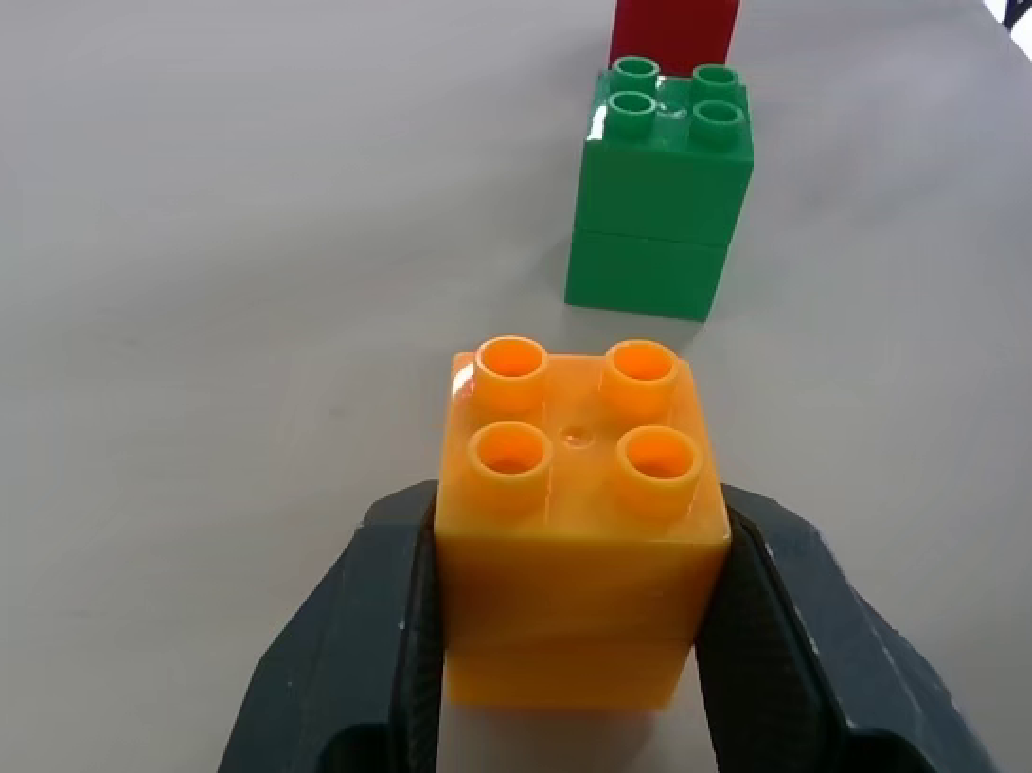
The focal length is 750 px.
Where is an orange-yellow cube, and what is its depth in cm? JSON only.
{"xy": [578, 550], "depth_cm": 7.7}
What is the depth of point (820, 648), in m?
0.063
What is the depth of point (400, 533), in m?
0.077
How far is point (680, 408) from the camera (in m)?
0.091
